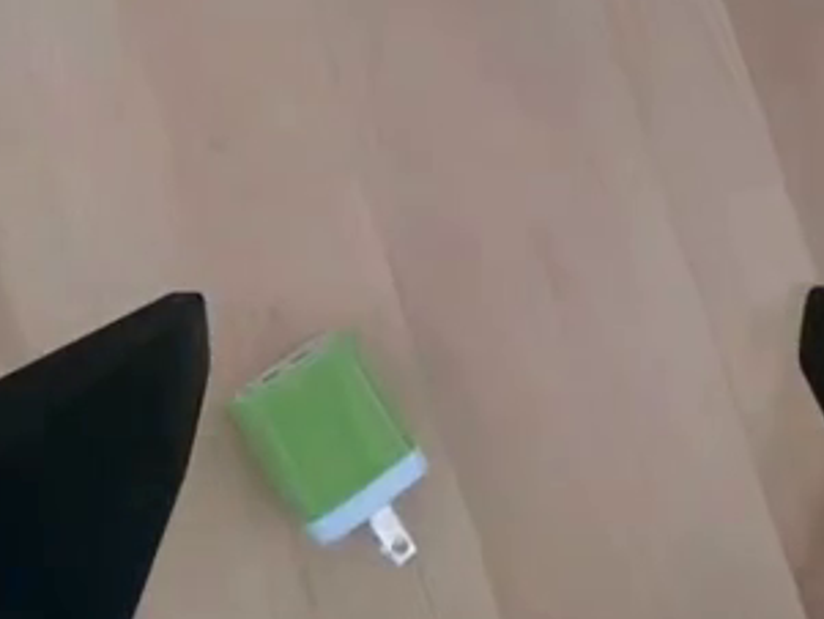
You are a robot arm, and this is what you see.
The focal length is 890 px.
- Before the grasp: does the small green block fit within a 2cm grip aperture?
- no
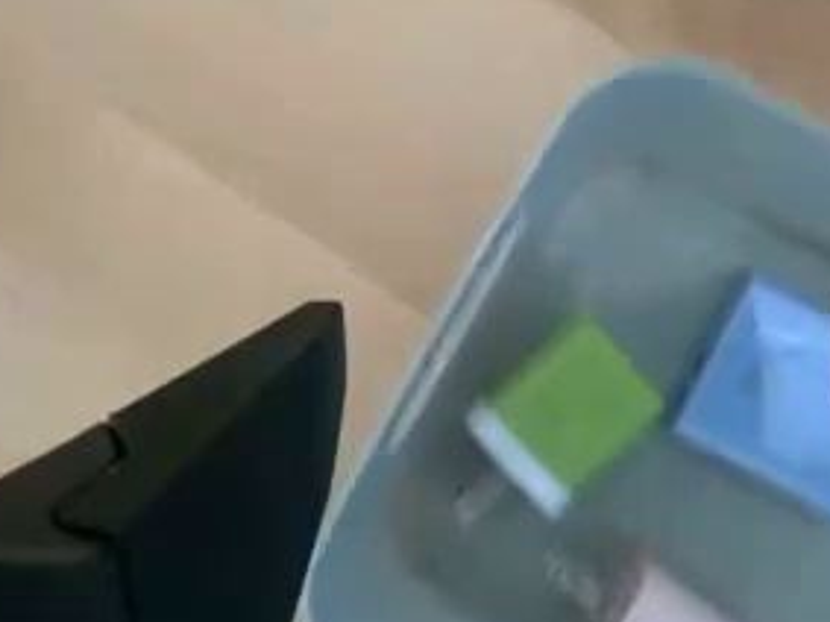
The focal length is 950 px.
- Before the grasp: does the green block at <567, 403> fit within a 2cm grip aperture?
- no
